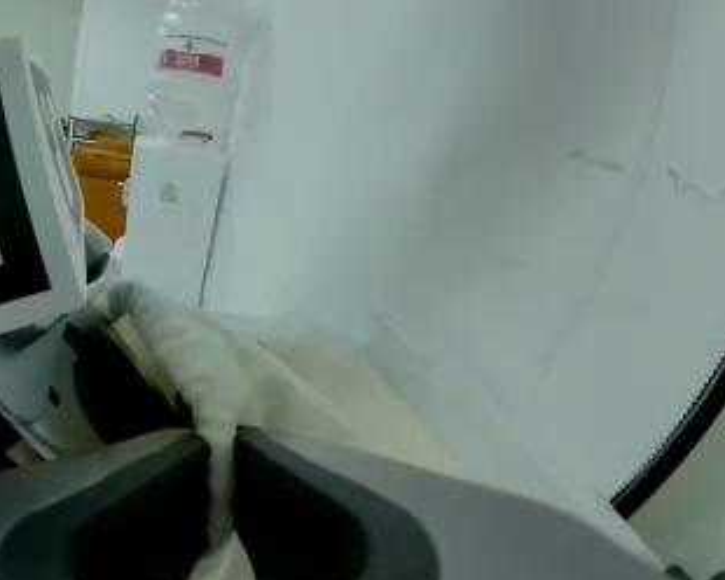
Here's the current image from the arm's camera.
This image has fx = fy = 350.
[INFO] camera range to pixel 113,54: 101.6 inches
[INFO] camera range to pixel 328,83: 21.6 inches
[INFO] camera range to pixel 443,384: 14.1 inches
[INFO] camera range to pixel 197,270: 43.8 inches
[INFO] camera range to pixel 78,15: 87.0 inches
